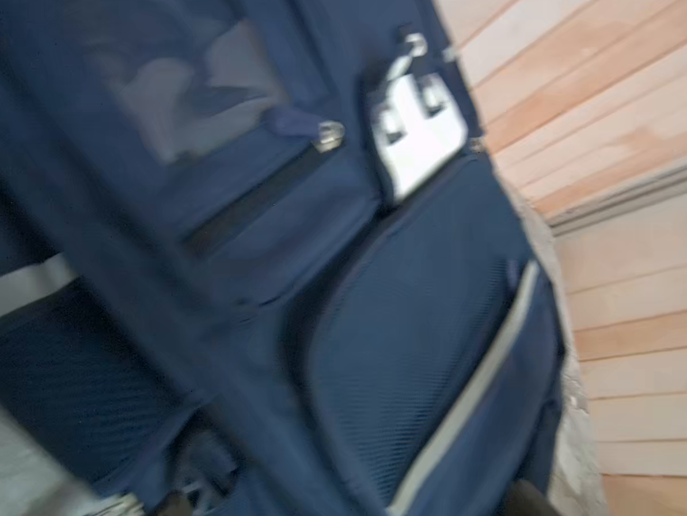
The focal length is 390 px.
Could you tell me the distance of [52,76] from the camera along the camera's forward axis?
0.124 metres

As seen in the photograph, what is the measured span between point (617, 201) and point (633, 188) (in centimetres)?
3.1

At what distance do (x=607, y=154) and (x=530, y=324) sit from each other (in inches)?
20.29

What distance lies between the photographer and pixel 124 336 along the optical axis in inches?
5.23

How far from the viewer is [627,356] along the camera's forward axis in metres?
0.685

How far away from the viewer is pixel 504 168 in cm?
67.5

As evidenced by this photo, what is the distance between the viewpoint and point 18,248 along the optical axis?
0.385 feet

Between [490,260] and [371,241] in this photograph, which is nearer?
[371,241]

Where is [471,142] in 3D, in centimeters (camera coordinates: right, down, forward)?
(10.4, -8.6, 31.7)

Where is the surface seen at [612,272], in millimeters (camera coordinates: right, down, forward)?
(518, 29, 735)

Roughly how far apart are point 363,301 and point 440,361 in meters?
0.072

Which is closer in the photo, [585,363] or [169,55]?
[169,55]

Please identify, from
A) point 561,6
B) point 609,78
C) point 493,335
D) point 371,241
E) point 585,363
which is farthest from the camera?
point 585,363

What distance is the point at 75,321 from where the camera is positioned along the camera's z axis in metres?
0.126

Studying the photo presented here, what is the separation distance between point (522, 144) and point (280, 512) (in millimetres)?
624

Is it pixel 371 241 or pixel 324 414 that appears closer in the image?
pixel 324 414

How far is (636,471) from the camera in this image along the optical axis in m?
0.630

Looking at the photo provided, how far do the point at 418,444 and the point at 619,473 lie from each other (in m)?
0.673

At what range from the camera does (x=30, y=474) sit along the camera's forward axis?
0.147 metres

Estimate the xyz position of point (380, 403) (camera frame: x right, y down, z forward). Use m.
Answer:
(0.019, 0.069, 0.190)

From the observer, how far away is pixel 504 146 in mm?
628

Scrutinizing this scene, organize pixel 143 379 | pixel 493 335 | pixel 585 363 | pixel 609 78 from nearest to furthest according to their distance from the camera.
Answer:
pixel 143 379 → pixel 493 335 → pixel 609 78 → pixel 585 363

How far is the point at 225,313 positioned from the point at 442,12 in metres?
0.429
